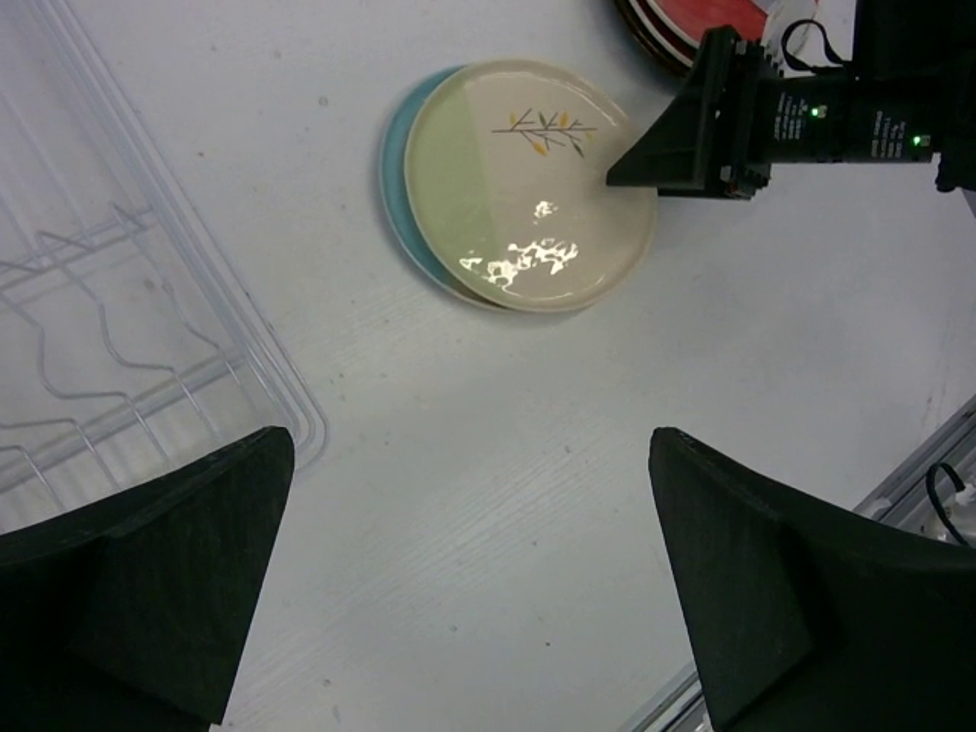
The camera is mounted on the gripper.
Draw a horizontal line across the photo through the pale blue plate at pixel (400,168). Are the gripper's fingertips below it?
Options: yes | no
yes
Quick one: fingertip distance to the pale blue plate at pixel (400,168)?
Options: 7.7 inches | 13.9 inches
13.9 inches
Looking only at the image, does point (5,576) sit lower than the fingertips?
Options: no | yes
yes
